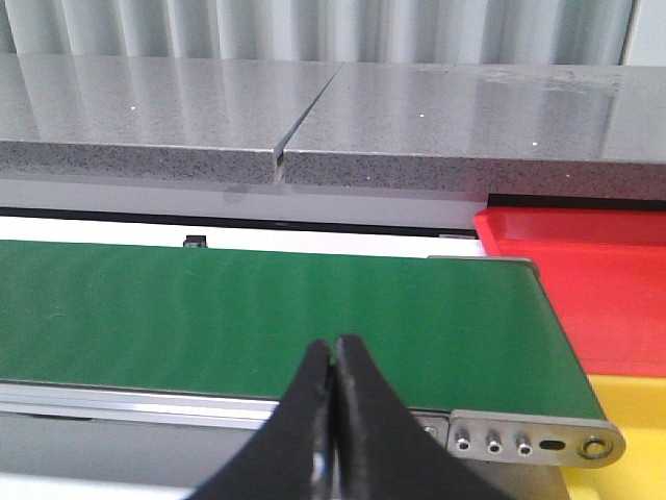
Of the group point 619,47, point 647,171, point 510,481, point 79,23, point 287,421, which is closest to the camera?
point 287,421

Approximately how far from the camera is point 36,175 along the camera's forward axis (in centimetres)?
58.7

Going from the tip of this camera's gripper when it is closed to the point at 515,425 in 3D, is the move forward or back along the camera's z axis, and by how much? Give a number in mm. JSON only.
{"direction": "forward", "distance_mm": 129}

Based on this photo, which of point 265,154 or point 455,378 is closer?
point 455,378

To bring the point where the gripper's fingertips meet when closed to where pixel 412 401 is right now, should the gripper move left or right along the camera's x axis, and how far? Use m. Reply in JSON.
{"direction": "right", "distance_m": 0.038}

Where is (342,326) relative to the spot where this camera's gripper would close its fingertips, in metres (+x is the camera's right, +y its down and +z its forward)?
(0.005, 0.022, 0.193)

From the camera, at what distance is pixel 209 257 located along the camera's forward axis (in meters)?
0.382

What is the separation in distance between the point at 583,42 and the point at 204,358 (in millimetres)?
1047

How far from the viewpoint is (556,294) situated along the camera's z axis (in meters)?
0.465

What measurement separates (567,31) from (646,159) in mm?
649

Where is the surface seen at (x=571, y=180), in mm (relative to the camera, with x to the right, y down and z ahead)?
(238, -56, 507)

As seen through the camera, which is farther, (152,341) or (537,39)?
(537,39)

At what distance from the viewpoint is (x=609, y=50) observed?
1.006 m

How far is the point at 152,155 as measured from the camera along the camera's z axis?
546mm

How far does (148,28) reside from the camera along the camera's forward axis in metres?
1.116

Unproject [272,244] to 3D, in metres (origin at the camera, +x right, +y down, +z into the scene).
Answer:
(-0.062, 0.007, 0.551)

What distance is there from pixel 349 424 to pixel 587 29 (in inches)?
45.29

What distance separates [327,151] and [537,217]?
229 mm

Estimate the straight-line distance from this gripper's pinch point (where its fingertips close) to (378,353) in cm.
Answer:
17.5

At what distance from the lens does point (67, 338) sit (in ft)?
0.986

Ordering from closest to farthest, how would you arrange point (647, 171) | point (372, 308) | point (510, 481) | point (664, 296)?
1. point (510, 481)
2. point (372, 308)
3. point (664, 296)
4. point (647, 171)

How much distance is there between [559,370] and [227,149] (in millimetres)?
381

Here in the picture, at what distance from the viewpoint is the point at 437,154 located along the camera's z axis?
516 mm

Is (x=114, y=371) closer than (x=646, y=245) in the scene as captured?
Yes

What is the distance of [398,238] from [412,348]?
0.917 ft

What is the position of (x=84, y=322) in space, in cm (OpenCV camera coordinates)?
(-14.9, 5.1, 31.3)

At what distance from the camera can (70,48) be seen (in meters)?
1.161
